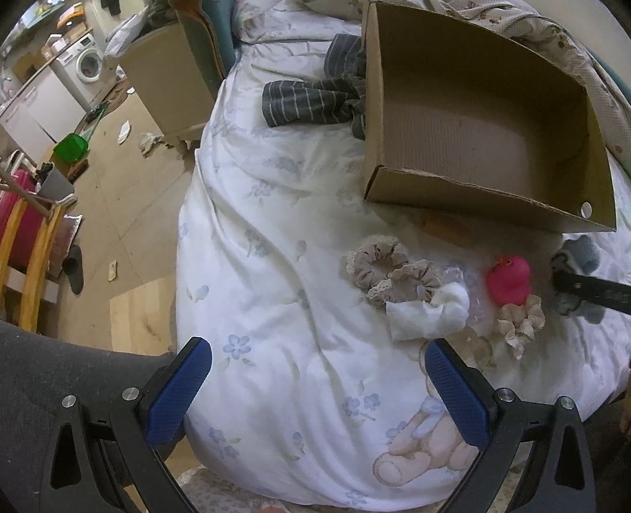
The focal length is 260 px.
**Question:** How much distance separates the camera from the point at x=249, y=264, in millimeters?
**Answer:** 223 mm

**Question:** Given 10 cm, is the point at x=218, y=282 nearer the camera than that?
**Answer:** No

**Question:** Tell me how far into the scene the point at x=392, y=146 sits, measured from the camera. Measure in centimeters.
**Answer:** 24.2 cm

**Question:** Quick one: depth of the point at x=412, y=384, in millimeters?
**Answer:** 175 mm

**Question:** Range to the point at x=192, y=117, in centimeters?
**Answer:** 75.0 cm

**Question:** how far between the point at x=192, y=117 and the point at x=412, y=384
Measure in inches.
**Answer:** 38.7 in

